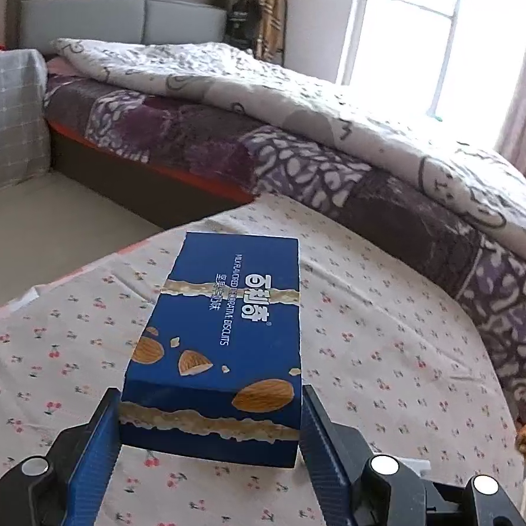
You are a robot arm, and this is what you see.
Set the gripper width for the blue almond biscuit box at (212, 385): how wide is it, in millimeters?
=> ~53 mm
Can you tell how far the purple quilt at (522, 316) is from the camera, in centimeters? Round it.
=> ~46 cm
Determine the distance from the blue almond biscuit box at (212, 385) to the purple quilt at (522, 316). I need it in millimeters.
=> ~651 mm
